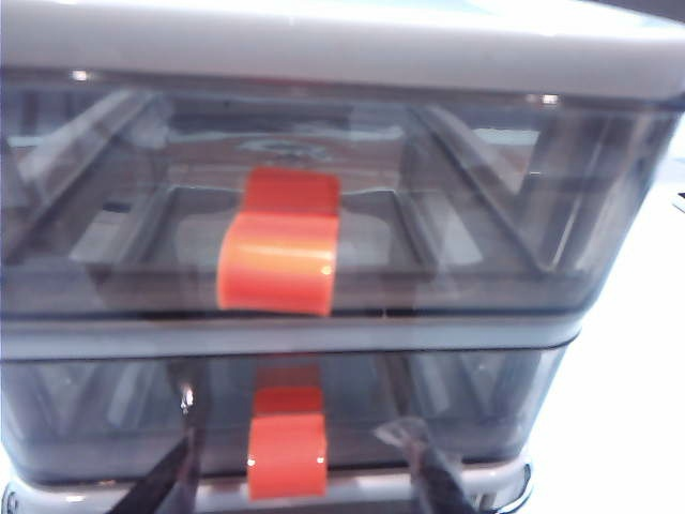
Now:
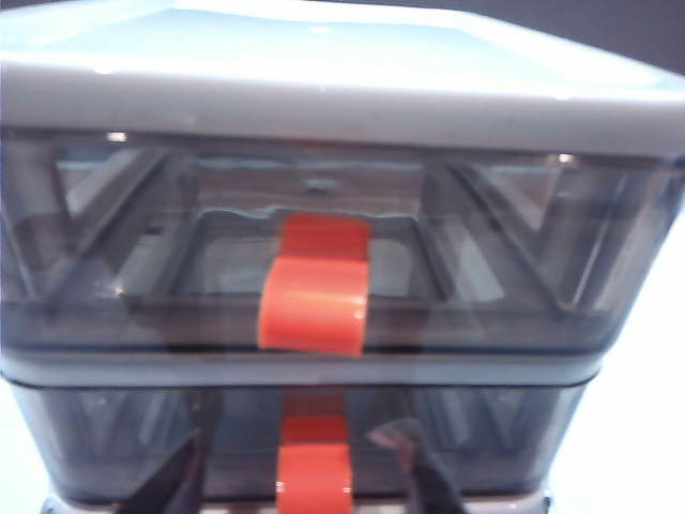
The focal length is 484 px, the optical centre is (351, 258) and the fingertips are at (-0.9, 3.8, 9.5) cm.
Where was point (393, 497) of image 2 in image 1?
[371, 468]
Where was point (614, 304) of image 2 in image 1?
[596, 262]
